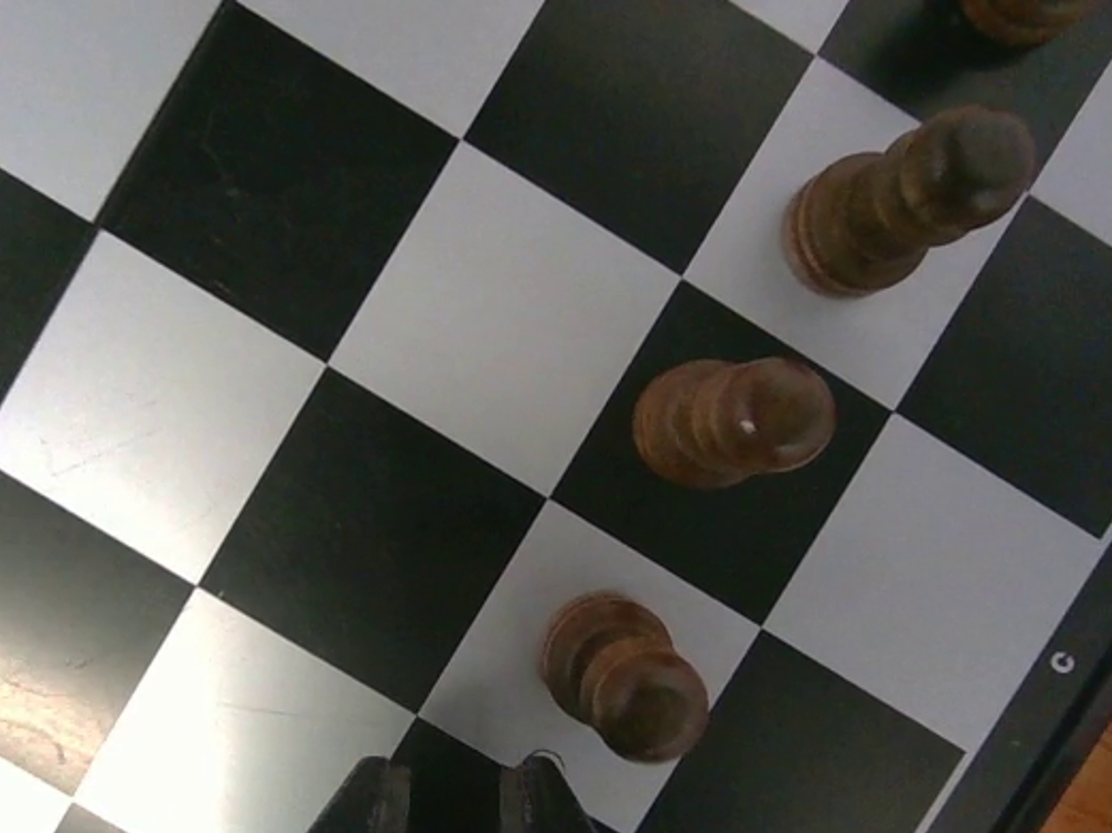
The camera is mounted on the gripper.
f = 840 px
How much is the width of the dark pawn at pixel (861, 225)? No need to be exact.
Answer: approx. 0.01 meters
